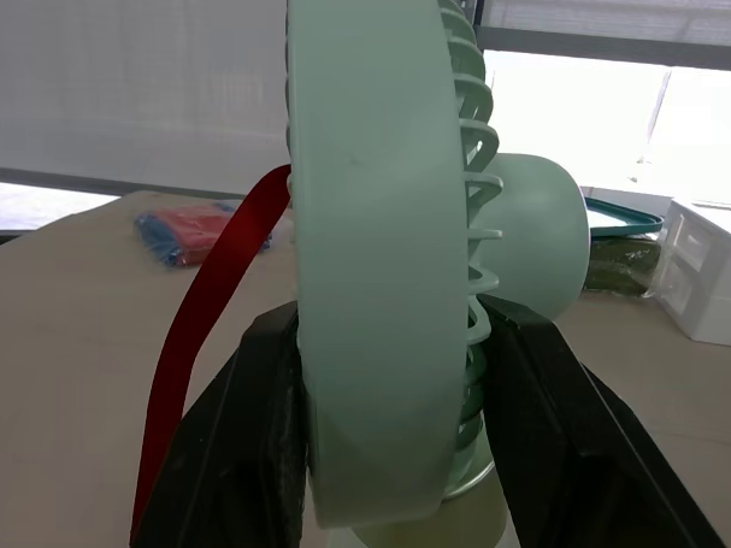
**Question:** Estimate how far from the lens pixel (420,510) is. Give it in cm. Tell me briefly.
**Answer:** About 8.0 cm from the camera.

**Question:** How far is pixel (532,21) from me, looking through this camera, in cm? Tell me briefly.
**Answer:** Around 68.4 cm.

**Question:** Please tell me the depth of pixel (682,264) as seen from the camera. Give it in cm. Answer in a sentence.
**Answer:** I'd estimate 45.9 cm.

